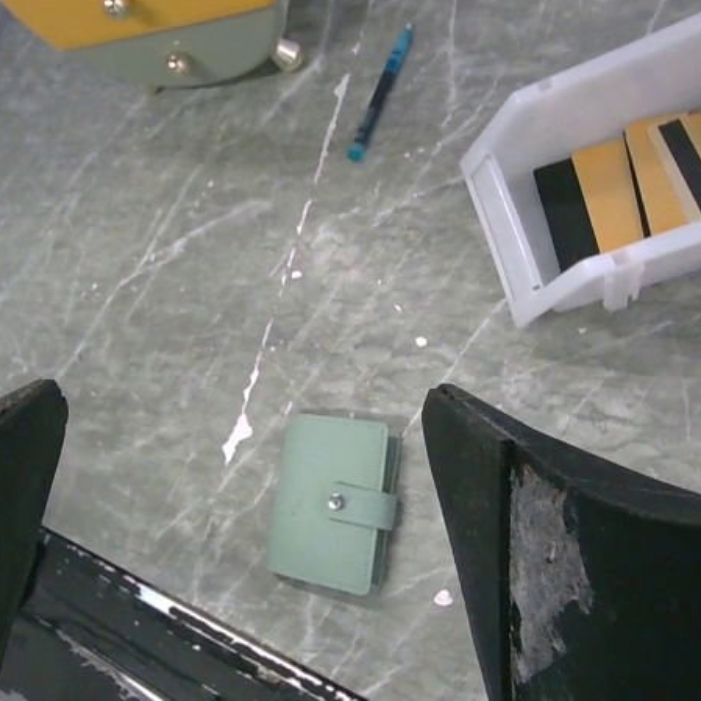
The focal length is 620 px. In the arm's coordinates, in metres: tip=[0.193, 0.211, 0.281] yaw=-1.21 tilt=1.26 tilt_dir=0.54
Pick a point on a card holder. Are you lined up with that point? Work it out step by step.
Card holder: at (336, 501)
Spot straight below the gripper: (470, 476)
Error right in the image ≈ -0.078 m
Error up in the image ≈ -0.014 m
Image right, in the arm's axes = (cos(yaw), sin(yaw)) = (cos(-1.21), sin(-1.21)) = (0.353, -0.936)
Image up, in the arm's axes = (-sin(yaw), cos(yaw)) = (0.936, 0.353)
Move = error right * image right + error up * image up = -0.078 * (0.353, -0.936) + (-0.014) * (0.936, 0.353) = (-0.041, 0.068) m
Goal = tip + move = (0.193, 0.211) + (-0.041, 0.068) = (0.152, 0.279) m
Length of the move = sqrt((-0.041)^2 + 0.068^2) = 0.079 m
Lined up (within 0.02 m)? 0.079 >= 0.02, so no
